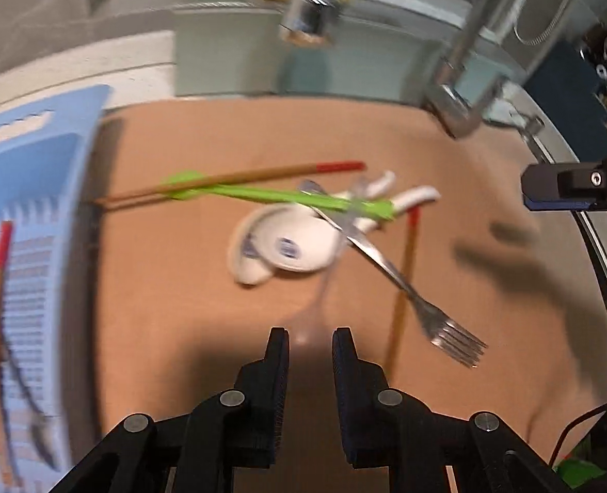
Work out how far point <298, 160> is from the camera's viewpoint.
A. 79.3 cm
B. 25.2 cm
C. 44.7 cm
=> B
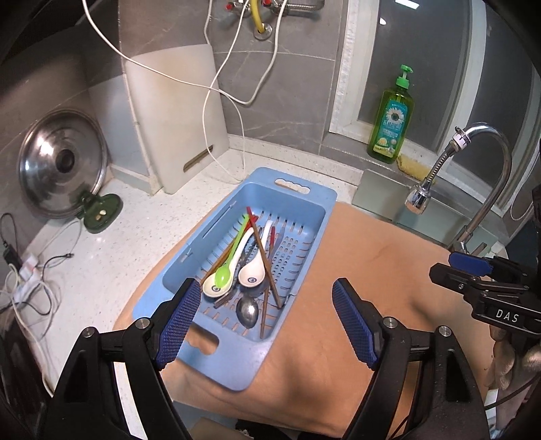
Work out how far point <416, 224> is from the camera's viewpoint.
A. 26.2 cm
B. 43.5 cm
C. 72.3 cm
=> B
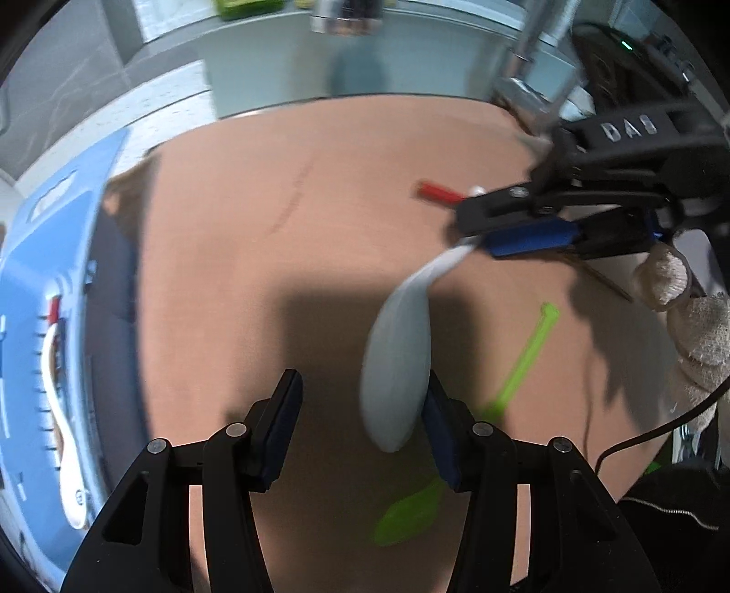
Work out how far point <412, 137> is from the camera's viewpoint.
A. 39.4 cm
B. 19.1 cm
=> B
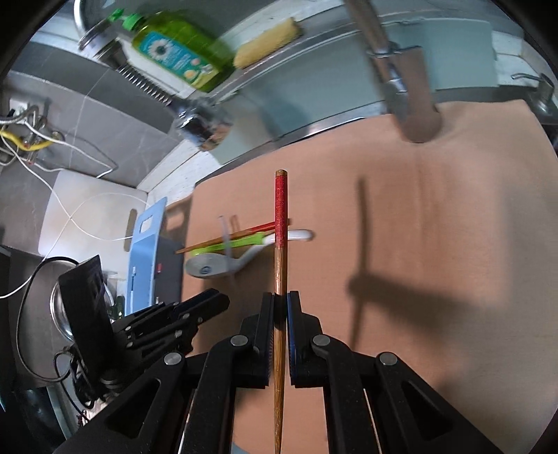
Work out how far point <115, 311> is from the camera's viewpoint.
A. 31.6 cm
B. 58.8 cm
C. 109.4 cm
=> B
